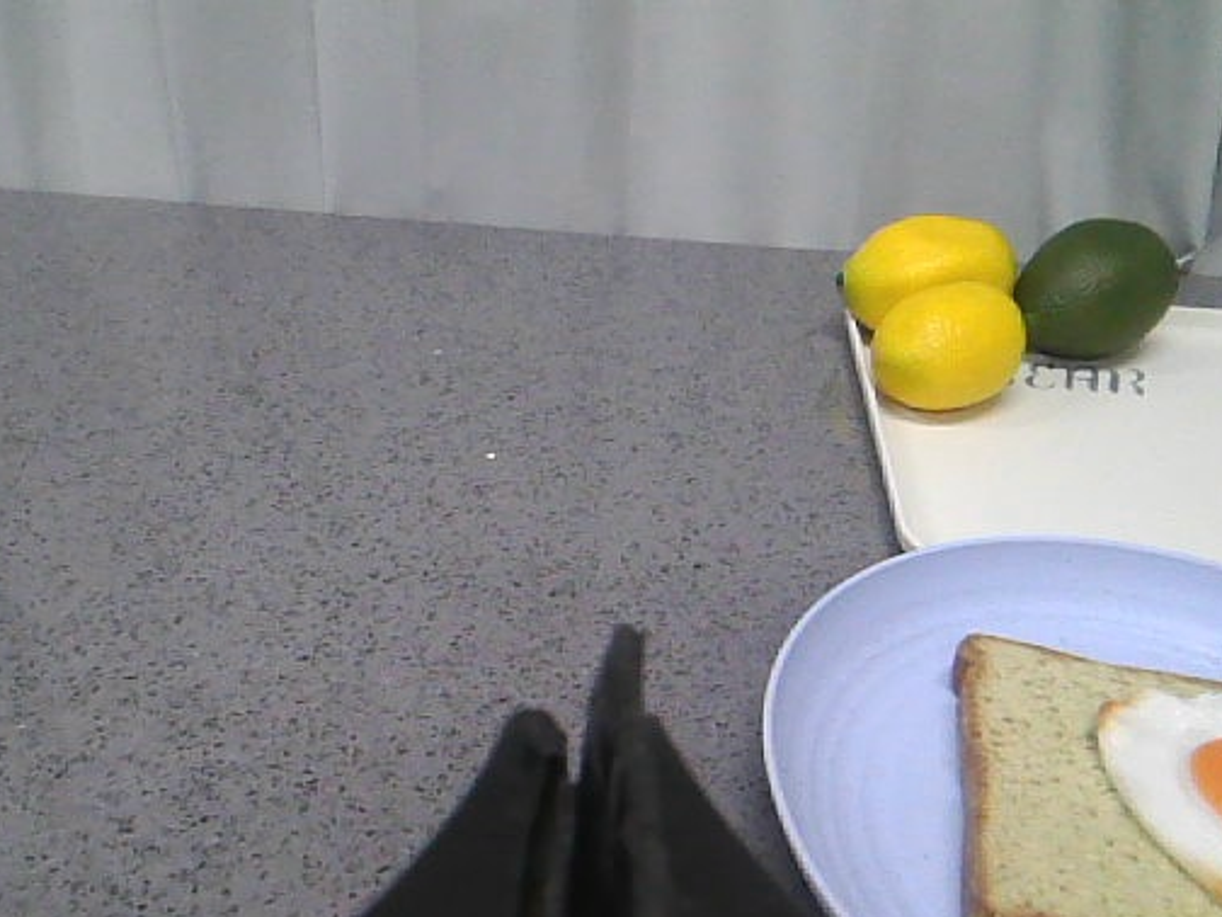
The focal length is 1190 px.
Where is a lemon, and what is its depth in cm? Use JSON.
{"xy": [946, 350], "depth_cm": 51.4}
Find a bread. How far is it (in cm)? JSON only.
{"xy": [1075, 898], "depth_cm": 29.4}
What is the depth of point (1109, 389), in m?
0.570
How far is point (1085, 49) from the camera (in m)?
0.651
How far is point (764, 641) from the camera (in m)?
0.407
